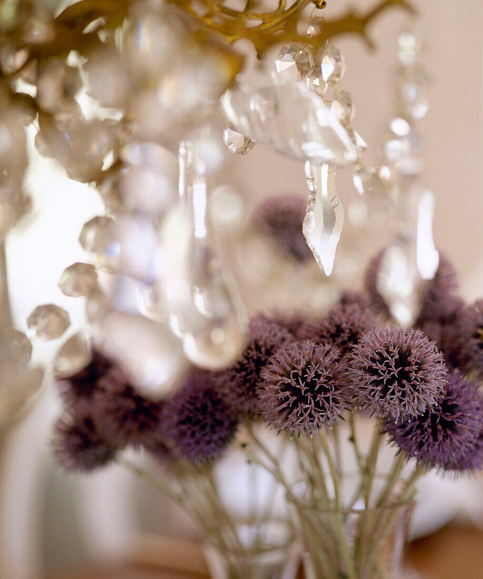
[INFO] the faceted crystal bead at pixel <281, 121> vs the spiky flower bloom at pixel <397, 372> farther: The spiky flower bloom
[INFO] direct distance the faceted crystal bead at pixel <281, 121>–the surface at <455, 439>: 18.5 centimeters
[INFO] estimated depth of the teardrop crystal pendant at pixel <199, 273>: 39.8 centimeters
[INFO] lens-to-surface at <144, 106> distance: 37.1 centimeters
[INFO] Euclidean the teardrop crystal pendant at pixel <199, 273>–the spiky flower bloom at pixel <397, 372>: 10.1 centimeters
